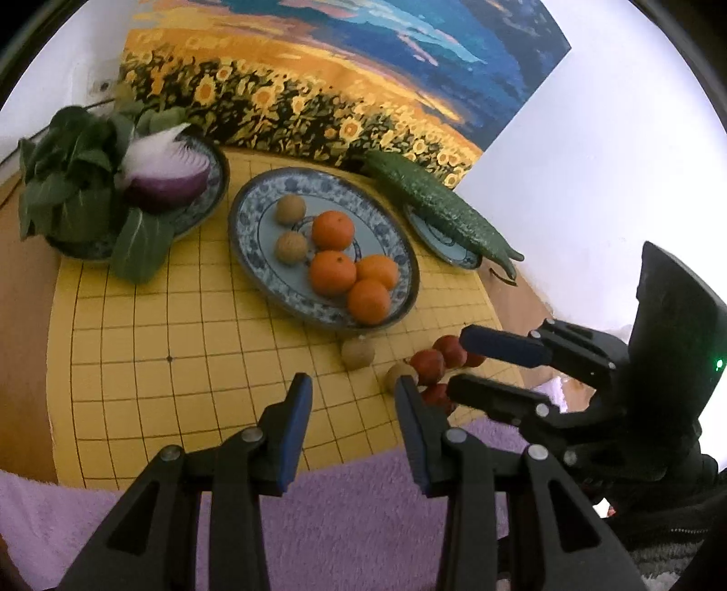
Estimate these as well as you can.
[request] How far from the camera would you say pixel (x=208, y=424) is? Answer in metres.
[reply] Around 0.134 metres.
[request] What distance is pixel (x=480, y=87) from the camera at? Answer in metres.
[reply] Around 0.245 metres.
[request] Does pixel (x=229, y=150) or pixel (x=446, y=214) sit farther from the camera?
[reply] Pixel (x=446, y=214).
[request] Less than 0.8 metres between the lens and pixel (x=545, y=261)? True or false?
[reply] True.
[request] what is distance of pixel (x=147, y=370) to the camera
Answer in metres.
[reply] Around 0.128 metres.
